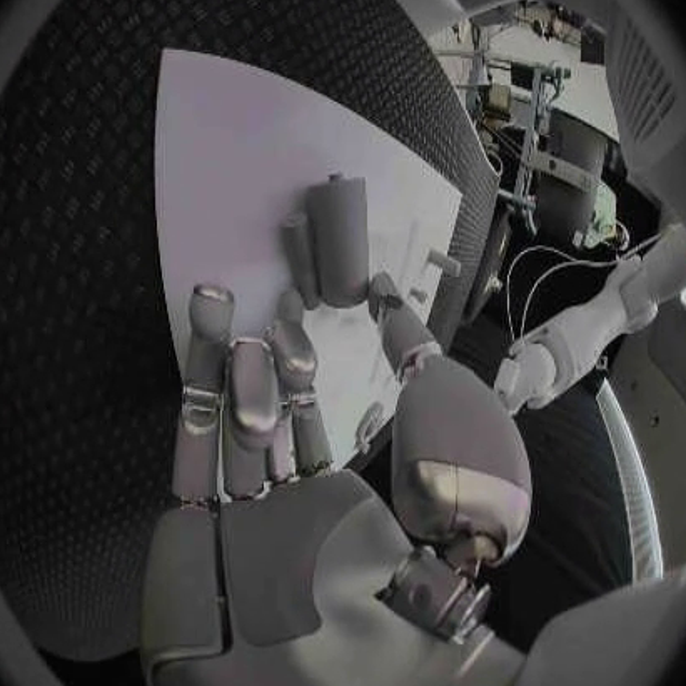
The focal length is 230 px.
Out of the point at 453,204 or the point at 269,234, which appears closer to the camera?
the point at 269,234

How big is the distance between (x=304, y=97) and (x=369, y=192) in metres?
0.078

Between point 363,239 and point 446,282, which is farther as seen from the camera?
point 446,282

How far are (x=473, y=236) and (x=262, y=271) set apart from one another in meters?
0.518

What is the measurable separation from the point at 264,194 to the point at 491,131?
1321 mm

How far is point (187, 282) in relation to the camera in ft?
0.296

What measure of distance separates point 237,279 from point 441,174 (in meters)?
0.266

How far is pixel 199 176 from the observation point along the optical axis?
0.075m

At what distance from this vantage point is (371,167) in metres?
0.148

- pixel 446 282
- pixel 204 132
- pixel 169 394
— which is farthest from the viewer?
pixel 446 282

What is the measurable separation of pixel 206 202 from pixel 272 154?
0.040 m

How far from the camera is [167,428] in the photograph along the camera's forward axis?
0.111 m

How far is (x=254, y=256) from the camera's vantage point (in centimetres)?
11.3

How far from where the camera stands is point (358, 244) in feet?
0.398

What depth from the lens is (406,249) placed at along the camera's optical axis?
228mm

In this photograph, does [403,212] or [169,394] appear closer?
[169,394]

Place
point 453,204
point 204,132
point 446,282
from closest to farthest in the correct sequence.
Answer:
point 204,132 → point 453,204 → point 446,282

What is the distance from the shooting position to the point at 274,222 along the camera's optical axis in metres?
0.113

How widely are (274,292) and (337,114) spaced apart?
99mm

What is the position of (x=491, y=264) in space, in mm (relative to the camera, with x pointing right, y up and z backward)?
(928, 390, -1188)

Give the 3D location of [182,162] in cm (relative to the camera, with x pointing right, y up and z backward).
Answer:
(-6.7, 6.1, -6.7)

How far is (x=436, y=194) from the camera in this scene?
0.776 ft

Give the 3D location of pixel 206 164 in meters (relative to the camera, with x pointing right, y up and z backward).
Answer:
(-0.060, 0.063, -0.075)
